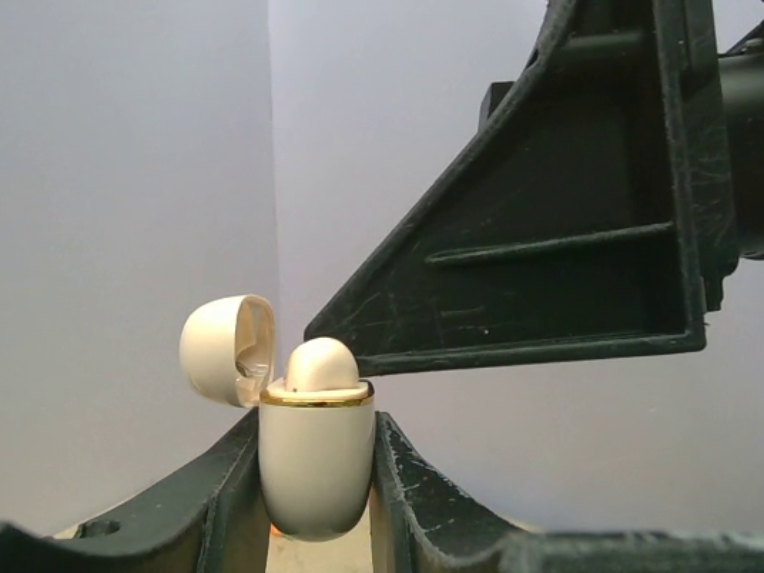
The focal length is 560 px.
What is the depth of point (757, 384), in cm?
56.7
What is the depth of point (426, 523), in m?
0.08
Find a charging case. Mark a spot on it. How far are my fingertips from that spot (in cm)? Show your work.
Where the fingertips would meet: pixel (321, 430), depth ≈ 14.8 cm
Charging case: pixel (317, 434), depth ≈ 9.9 cm
Ahead = object depth - fingertip depth = 9.9 - 14.8 = -4.9 cm
Right of the fingertips ≈ 0.2 cm
Down from the fingertips ≈ -0.7 cm
Straight-line distance = sqrt(ahead^2 + right^2 + down^2) = sqrt((-4.9)^2 + 0.2^2 + (-0.7)^2) = 5.0 cm
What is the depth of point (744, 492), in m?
0.59
